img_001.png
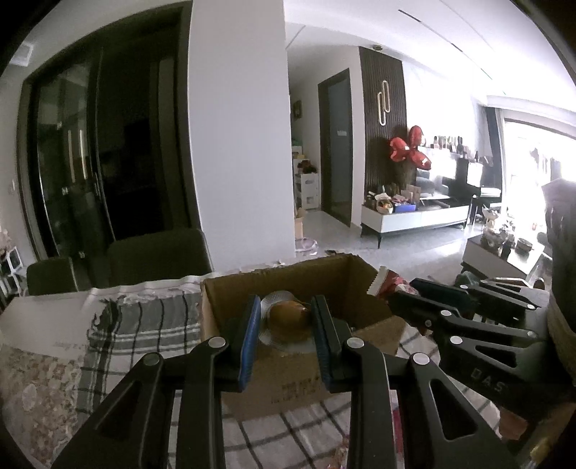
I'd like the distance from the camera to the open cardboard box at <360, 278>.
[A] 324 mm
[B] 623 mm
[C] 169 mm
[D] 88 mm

A

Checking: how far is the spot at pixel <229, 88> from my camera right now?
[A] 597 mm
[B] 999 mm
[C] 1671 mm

B

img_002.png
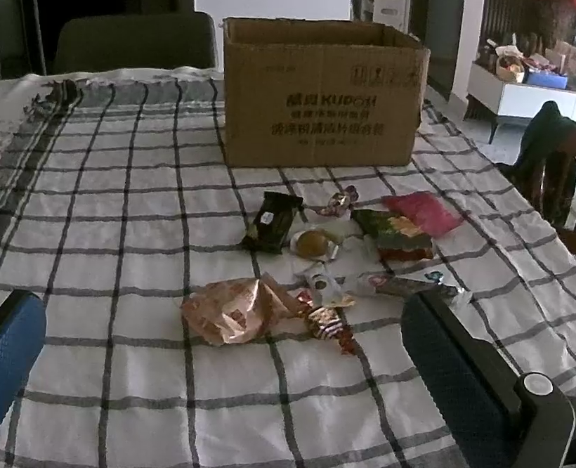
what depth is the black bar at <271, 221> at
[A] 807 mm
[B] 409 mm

B

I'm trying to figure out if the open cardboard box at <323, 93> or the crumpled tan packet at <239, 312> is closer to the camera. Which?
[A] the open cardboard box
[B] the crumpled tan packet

B

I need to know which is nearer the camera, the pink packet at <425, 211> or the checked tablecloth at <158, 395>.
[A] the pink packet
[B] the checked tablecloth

B

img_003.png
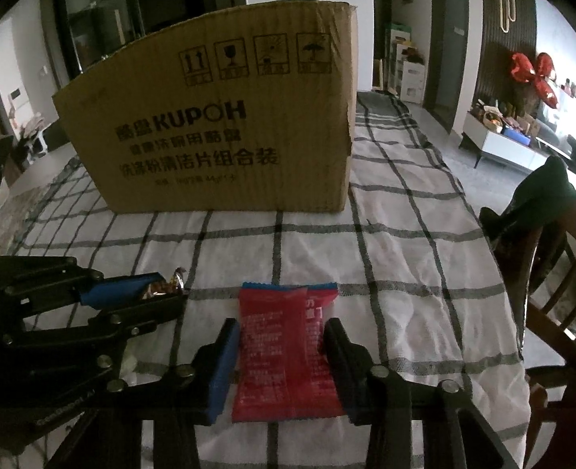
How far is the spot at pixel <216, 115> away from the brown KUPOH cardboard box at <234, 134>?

17 mm

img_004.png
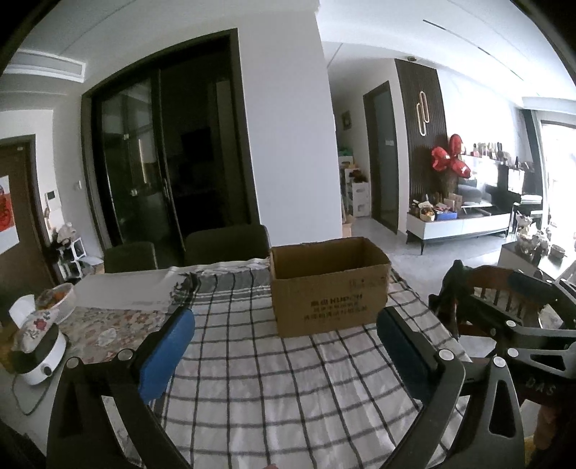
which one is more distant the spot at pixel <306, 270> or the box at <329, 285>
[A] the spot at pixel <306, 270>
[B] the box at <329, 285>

A

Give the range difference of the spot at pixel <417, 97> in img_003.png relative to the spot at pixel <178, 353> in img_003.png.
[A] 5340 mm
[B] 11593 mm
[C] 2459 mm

C

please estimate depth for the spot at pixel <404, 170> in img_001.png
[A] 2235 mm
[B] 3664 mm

A

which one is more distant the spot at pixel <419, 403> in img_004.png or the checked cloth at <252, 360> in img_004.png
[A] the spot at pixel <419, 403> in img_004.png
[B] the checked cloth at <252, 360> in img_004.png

B

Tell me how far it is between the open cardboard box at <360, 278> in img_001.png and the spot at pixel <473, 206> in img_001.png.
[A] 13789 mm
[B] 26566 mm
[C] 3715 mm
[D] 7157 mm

C

